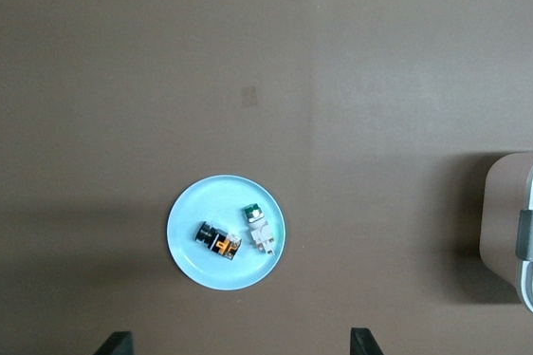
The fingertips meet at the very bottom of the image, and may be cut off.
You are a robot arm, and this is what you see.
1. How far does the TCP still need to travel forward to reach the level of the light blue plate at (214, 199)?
It's 16.6 inches.
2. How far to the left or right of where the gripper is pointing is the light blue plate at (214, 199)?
I'd say 2.9 inches to the left.
